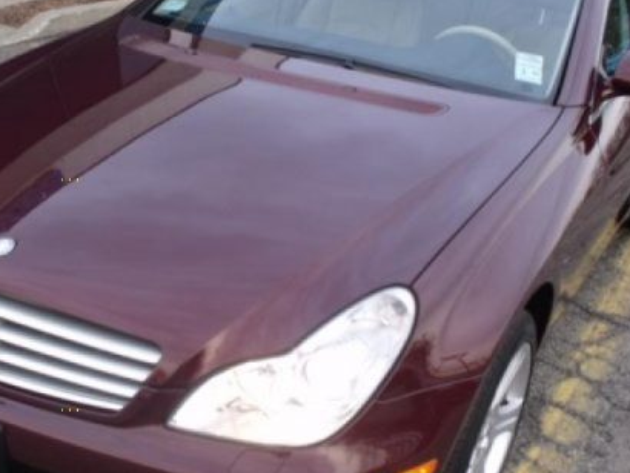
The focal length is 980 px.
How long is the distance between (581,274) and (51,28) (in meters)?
6.13

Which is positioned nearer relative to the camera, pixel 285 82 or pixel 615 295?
pixel 285 82

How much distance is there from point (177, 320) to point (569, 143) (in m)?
1.44

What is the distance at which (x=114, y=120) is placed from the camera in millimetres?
2741

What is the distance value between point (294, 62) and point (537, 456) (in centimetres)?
147

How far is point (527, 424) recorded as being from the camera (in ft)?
10.7

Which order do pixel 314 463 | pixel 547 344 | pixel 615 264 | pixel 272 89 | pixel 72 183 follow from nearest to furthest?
pixel 314 463
pixel 72 183
pixel 272 89
pixel 547 344
pixel 615 264

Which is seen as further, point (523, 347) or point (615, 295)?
point (615, 295)

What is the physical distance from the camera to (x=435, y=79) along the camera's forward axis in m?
3.14

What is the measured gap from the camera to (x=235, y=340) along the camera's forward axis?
6.57 feet

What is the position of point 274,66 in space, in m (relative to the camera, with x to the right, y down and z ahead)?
(-0.13, -0.54, 3.14)

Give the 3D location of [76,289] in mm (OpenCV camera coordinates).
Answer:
(-511, 113, 2066)

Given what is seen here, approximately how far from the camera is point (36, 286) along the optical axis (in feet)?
6.80

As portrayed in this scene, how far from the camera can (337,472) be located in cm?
197

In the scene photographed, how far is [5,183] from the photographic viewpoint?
2401mm

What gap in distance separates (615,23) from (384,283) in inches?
75.8

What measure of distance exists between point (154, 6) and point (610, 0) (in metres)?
1.65

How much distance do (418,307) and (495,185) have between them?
553 mm

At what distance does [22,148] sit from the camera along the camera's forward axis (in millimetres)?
2569

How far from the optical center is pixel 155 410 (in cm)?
198

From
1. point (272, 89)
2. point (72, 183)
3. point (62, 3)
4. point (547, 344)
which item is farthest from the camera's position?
point (62, 3)

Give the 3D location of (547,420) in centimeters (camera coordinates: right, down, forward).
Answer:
(77, 61, 331)

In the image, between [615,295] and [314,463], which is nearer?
[314,463]
